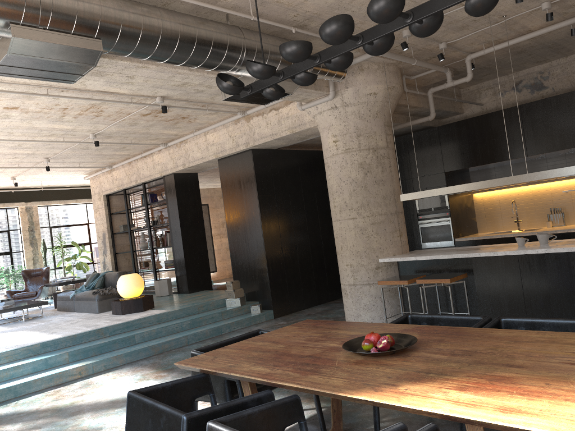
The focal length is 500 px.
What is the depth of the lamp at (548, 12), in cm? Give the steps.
Edge pixels: (545, 1), (549, 21)
Real size ≈ 24.3 cm
Apparent size = √((549 - 545)² + (21 - 1)²) = 20 px
Depth = focal length · real size / apparent size = 500 · 24.3 / 20 = 607.5 cm
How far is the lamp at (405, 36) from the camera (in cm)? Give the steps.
Edge pixels: (407, 27), (404, 51)
Real size ≈ 30.5 cm
Apparent size = √((407 - 404)² + (51 - 27)²) = 24 px
Depth = focal length · real size / apparent size = 500 · 30.5 / 24 = 635.4 cm
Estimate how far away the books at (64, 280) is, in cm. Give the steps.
Edge pixels: (56, 281), (73, 280)
Real size ≈ 38.5 cm
Apparent size = √((73 - 56)² + (281 - 280)²) = 17 px
Depth = focal length · real size / apparent size = 500 · 38.5 / 17 = 1132.4 cm
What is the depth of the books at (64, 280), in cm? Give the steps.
Edge pixels: (52, 282), (73, 279)
Real size ≈ 47.3 cm
Apparent size = √((73 - 52)² + (282 - 279)²) = 21 px
Depth = focal length · real size / apparent size = 500 · 47.3 / 21 = 1126.2 cm
